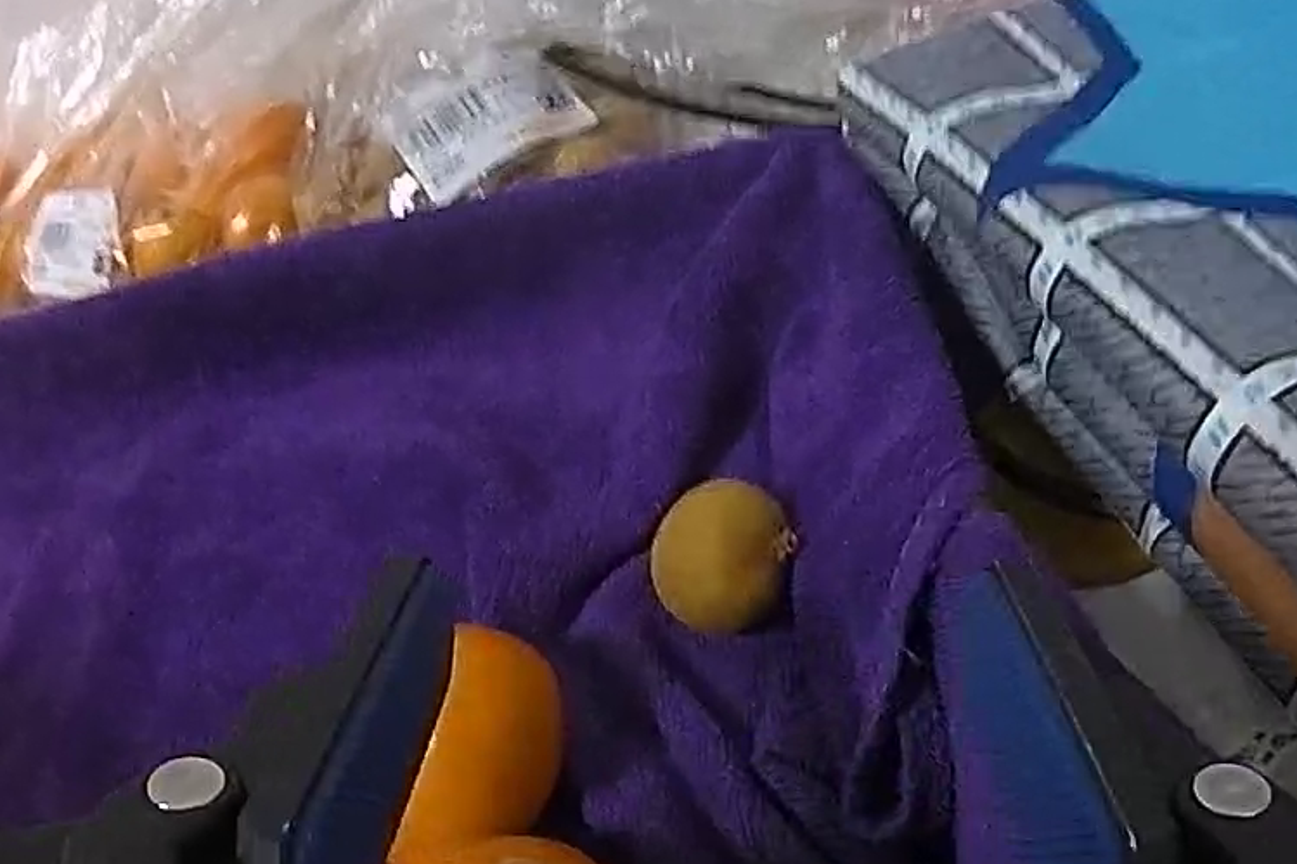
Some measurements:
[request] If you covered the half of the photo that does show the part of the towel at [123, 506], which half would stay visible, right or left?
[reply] right
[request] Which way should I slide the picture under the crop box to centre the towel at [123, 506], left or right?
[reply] right
